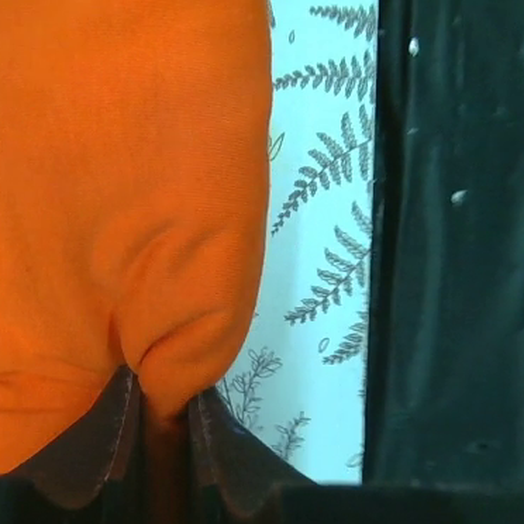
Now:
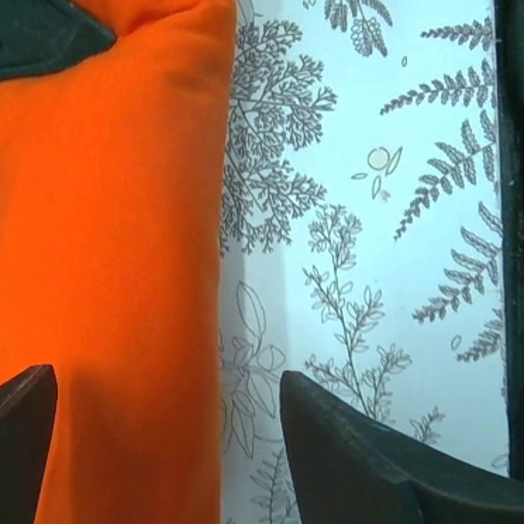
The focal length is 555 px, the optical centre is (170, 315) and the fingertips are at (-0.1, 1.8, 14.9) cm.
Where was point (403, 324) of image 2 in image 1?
[275, 326]
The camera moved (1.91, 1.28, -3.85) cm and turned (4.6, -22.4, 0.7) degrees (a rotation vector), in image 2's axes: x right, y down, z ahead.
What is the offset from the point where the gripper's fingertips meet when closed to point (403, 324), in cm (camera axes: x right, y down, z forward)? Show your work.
Same point in image 1: (275, 326)
Lens distortion: small
Corrected for the turn = (275, 326) rotated by (-4.6, 22.4, -0.7) degrees = (534, 374)
Disparity in x = 534 - 403 = 131 px
Pixels from centre = 534 - 170 = 364 px
Depth = (focal length · move right - pixels from centre · move ahead) / disparity = (555 · 1.91 - 364 · (-3.85)) / 131 = (1060.05 - (-1401.4)) / 131 = 2461.45 / 131 = 18.8 cm
Right of the camera = (x - centre x) · depth / focal length = (403 - 170) · 18.8 / 555 = 7.9 cm
Down from the camera = (y - centre y) · depth / focal length = (324 - 315) · 18.8 / 555 = 0.3 cm
Offset = (right, down, depth) - fingertips = (7.9, 0.3, 18.8) - (-0.1, 1.8, 14.9) = (8.0, -1.5, 3.9) cm
If I closed now, would that point be between the fingertips? no
